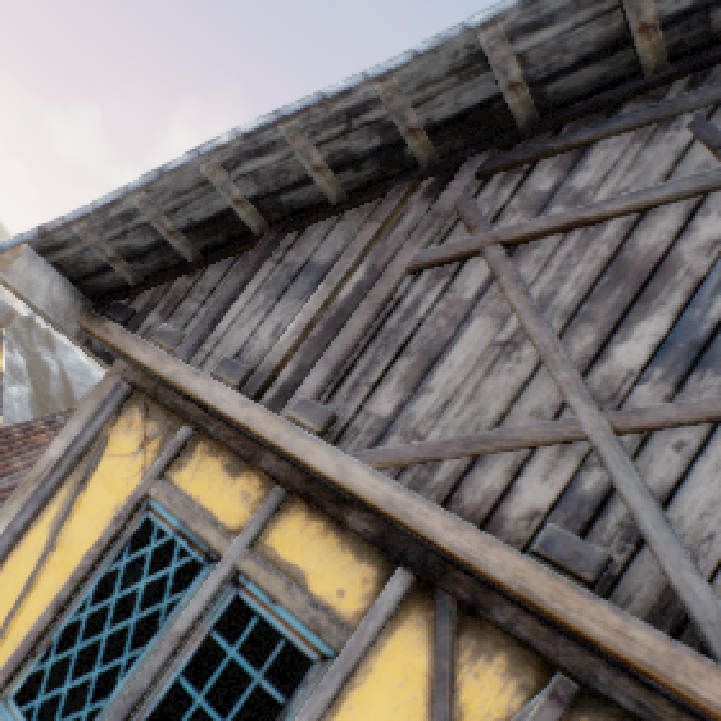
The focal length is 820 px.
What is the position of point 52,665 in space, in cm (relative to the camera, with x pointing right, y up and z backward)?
(-157, -155, -397)

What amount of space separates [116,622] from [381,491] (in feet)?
5.29

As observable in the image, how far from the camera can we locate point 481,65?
3869mm

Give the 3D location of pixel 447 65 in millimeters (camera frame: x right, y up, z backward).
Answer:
(364, 1341, -3855)

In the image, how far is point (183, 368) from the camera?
4.28m

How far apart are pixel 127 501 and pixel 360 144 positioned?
224cm

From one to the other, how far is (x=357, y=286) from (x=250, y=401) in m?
0.78

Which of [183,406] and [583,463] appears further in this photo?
[183,406]

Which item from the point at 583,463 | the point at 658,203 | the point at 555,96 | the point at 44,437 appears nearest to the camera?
the point at 583,463

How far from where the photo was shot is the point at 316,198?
4.45 metres

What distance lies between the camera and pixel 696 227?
3.48 meters

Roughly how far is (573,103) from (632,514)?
206 cm

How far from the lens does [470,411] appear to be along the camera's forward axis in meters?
3.45

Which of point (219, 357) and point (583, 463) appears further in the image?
point (219, 357)

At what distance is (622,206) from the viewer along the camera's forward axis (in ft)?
11.9

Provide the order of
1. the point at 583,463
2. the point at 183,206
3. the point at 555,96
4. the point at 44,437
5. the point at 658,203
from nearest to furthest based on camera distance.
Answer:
1. the point at 583,463
2. the point at 658,203
3. the point at 555,96
4. the point at 183,206
5. the point at 44,437

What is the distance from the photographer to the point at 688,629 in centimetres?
271

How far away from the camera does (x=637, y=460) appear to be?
3060mm

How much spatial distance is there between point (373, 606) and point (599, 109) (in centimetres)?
247

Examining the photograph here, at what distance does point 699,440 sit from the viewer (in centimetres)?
301

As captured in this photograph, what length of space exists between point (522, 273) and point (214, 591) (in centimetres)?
198

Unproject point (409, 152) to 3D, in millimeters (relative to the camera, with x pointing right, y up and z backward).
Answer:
(213, 1048, -4242)
